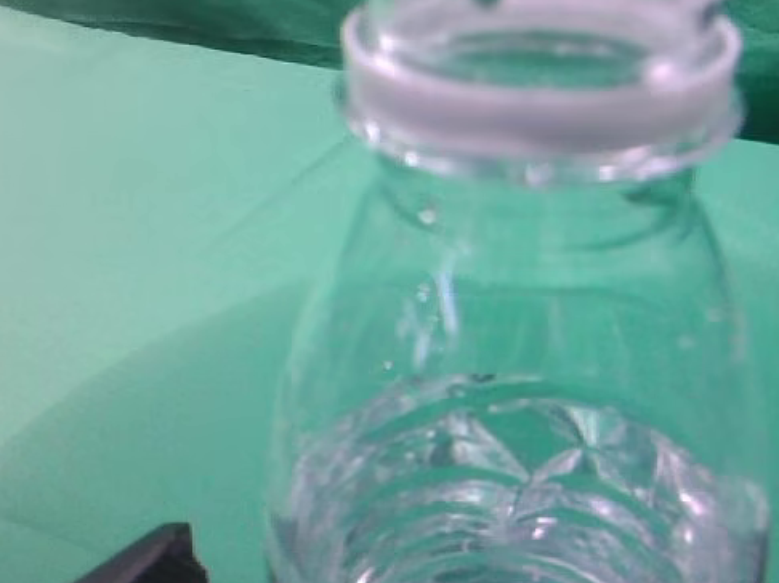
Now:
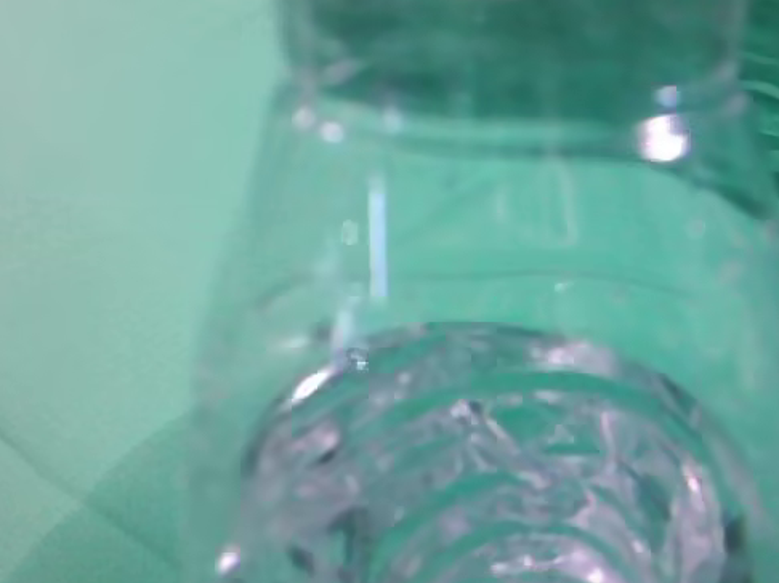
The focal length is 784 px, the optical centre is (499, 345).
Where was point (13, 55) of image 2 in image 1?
out of view
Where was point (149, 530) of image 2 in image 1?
[27, 514]
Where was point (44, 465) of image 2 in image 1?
out of view
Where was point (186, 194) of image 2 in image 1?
[29, 225]
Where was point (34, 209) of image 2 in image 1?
out of view
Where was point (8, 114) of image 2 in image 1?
out of view
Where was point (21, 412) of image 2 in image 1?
out of view
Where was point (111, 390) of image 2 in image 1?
out of view
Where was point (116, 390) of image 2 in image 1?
out of view
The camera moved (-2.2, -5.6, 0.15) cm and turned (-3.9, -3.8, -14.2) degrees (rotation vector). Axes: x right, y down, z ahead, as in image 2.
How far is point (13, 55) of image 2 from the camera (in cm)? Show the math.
In image 1: out of view, so can't triangulate
Depth by eye ~ 42.3 cm
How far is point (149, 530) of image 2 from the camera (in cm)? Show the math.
In image 1: (27, 514)
Lens distortion: small
Corrected for the turn = (27, 514) rotated by (3.9, 3.8, 14.2) degrees = (79, 345)
Shift in y = 345 - 530 = -185 px
Pixels from centre = 345 - 345 = 0 px
Depth = (focal length * move down - pixels from centre * move ahead) / shift = (784 * (-5.6) - 0 * 0.15) / (-185) = (-4390.4 - 0) / (-185) = -4390.4 / (-185) = 23.7 cm
